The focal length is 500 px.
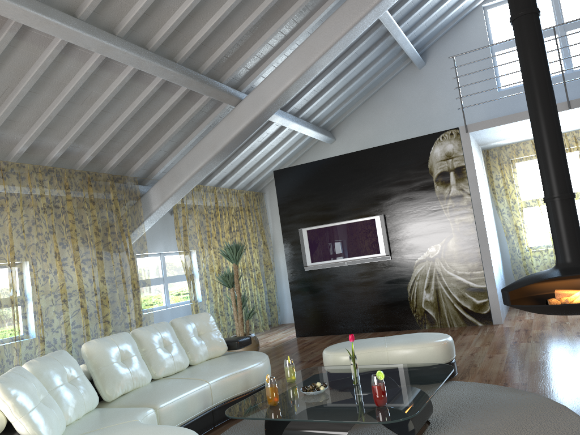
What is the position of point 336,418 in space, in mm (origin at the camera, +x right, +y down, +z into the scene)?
(244, 1050, 2625)

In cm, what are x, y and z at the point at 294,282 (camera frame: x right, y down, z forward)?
(7, 100, 770)

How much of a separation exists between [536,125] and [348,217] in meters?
3.36

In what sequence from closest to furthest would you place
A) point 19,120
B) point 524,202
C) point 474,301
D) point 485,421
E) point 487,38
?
point 485,421 → point 19,120 → point 474,301 → point 487,38 → point 524,202

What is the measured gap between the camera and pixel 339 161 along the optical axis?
292 inches

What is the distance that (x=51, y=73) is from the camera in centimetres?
467

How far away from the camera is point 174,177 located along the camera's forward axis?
6.75 metres

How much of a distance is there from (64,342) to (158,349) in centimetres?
655

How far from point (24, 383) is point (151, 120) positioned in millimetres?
4066

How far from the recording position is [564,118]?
655 cm

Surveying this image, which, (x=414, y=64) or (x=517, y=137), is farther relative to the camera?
(x=414, y=64)

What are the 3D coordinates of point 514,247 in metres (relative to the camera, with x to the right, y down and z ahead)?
(5.47, 0.72, 12.24)

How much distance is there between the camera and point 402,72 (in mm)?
8702

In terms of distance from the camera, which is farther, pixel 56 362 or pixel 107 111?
pixel 107 111

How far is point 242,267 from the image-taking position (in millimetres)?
20777

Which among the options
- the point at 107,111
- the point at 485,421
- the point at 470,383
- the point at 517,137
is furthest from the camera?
the point at 517,137

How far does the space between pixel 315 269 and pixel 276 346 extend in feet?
4.18

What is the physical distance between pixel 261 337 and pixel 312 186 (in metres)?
2.62

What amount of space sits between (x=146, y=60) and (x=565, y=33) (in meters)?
6.42

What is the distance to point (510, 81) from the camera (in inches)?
317

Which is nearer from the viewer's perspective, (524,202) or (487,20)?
(487,20)

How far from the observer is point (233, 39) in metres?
5.57

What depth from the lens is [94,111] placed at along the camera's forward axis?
533 centimetres
